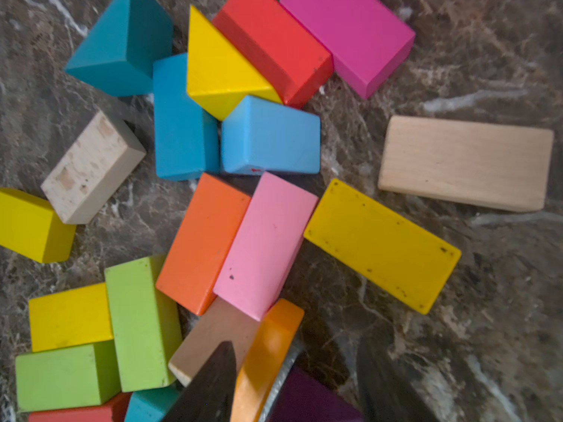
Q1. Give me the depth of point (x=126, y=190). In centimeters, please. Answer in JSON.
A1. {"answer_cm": 16.0}

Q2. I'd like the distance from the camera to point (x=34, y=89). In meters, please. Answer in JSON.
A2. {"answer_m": 0.187}

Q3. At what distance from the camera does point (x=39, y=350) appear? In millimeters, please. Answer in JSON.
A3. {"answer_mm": 155}

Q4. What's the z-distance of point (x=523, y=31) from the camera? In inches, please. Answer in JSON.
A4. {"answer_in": 4.1}

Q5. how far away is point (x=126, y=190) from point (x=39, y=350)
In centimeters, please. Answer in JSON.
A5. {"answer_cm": 9.8}

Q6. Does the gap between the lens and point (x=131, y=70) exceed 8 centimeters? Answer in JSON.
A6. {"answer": true}

